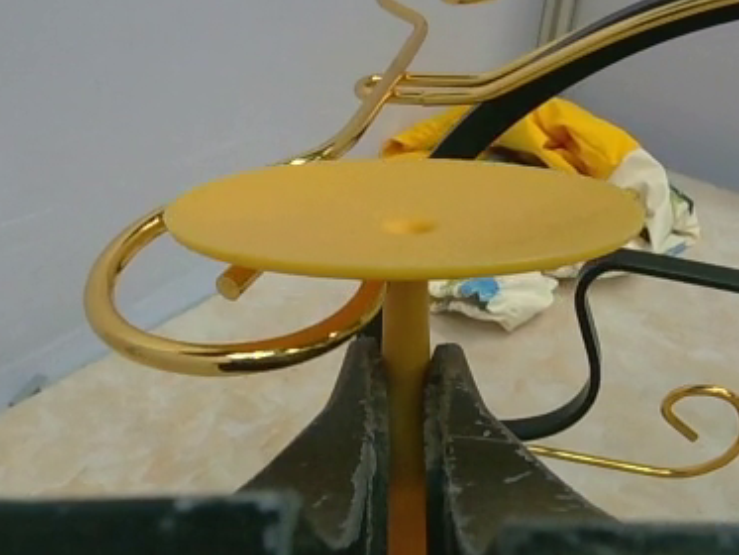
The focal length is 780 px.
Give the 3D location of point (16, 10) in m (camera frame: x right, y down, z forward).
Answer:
(-0.175, -0.133, 0.389)

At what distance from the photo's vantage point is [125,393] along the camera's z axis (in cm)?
45.0

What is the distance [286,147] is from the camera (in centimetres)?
59.1

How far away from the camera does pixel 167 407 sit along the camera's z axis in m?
0.443

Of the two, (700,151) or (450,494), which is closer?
(450,494)

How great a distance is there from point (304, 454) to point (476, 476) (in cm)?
2.1

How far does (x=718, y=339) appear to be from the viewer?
53.5 cm

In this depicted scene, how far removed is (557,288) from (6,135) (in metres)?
0.378

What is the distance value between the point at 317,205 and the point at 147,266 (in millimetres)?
419

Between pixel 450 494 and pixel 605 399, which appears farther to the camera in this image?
pixel 605 399

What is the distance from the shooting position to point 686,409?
0.470 meters

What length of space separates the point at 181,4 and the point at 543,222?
40.7cm

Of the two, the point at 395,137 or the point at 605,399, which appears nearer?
the point at 605,399

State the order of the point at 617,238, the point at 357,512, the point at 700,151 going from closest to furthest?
the point at 357,512, the point at 617,238, the point at 700,151

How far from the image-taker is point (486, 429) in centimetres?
10.1

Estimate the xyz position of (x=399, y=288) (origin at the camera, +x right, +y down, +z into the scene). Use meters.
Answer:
(0.005, 0.002, 0.120)

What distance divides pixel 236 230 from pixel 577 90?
32.86 inches

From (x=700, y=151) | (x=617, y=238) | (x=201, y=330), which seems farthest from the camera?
(x=700, y=151)

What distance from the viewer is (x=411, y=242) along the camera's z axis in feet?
0.353

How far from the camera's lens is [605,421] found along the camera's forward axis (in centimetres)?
45.7

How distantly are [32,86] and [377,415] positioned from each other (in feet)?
1.222

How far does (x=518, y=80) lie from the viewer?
0.633 ft

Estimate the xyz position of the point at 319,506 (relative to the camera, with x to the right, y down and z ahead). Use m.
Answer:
(-0.005, 0.022, 0.077)
